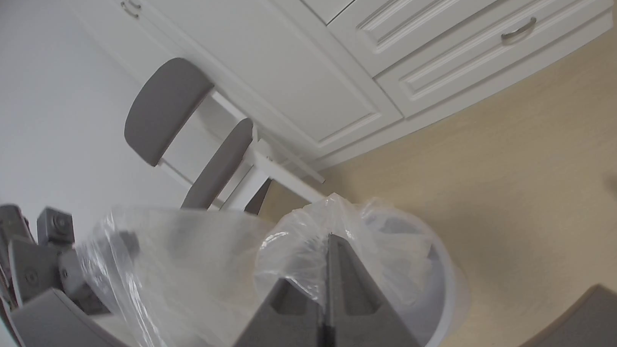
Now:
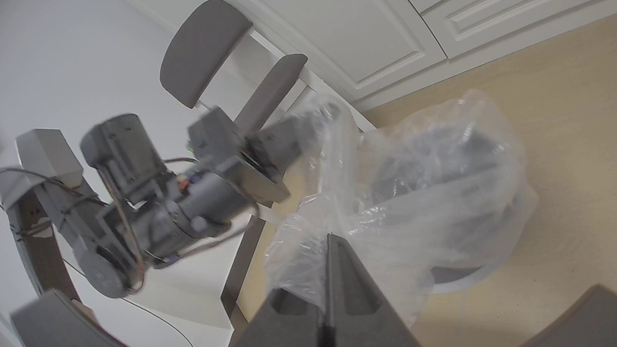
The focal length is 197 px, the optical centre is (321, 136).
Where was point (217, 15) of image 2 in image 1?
[177, 77]
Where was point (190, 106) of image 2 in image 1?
[153, 165]
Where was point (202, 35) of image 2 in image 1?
[165, 94]
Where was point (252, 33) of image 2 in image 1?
[213, 94]
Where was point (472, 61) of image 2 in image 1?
[430, 118]
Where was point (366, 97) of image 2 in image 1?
[328, 155]
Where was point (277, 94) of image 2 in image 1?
[222, 176]
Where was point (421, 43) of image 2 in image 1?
[376, 105]
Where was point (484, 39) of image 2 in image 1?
[440, 97]
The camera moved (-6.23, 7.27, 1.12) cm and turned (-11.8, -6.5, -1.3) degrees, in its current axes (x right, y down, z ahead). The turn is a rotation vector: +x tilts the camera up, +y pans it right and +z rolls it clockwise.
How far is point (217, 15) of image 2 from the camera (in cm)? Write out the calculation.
Match in image 1: (177, 77)
Lens distortion: too large to triangulate
Depth by eye ≈ 55.1 cm
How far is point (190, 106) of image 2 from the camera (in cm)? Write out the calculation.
Match in image 1: (153, 165)
Lens distortion: too large to triangulate
Depth by eye ≈ 64.3 cm
